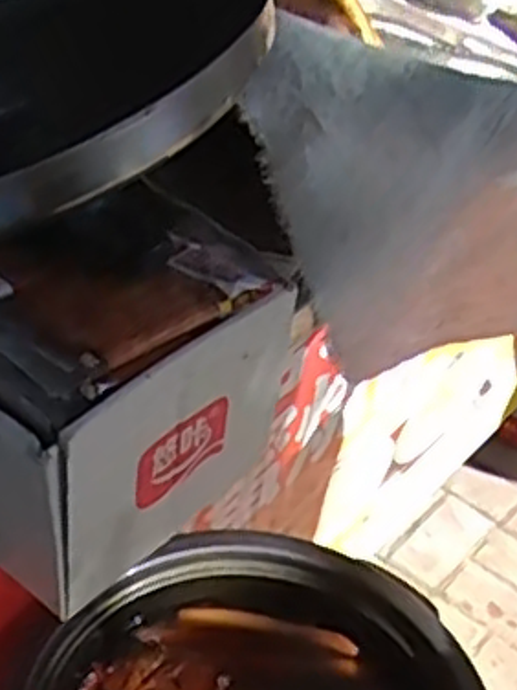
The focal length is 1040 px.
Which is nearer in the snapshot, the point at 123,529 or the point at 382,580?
the point at 123,529

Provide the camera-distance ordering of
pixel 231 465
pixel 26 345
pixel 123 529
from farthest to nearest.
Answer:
1. pixel 231 465
2. pixel 123 529
3. pixel 26 345

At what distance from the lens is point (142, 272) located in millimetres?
480

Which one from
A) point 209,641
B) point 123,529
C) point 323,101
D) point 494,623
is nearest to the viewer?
point 123,529

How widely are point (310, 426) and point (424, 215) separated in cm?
35.8

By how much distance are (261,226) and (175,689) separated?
326 mm

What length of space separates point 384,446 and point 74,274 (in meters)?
0.817

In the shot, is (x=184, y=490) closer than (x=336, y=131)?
Yes

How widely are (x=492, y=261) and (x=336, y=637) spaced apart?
0.292 metres

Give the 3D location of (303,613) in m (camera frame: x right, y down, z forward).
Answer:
(0.034, 0.201, 0.766)

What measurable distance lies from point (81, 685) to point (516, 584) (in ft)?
3.440

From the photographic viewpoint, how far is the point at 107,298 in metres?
0.462

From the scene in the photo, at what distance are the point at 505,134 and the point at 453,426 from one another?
2.941 ft

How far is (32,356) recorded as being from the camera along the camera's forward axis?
1.365 ft

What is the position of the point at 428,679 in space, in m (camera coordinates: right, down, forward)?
(0.119, 0.235, 0.718)

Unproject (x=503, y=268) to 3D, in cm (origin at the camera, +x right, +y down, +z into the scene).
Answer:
(16.5, -5.0, 71.8)

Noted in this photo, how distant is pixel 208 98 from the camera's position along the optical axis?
476 millimetres

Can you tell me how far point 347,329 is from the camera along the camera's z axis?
70.2 centimetres

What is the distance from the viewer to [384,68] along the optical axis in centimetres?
65.1

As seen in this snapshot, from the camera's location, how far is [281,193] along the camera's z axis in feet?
2.221

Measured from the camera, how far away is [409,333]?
726 mm

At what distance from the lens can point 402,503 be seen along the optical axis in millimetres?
1709

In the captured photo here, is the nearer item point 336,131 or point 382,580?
point 336,131
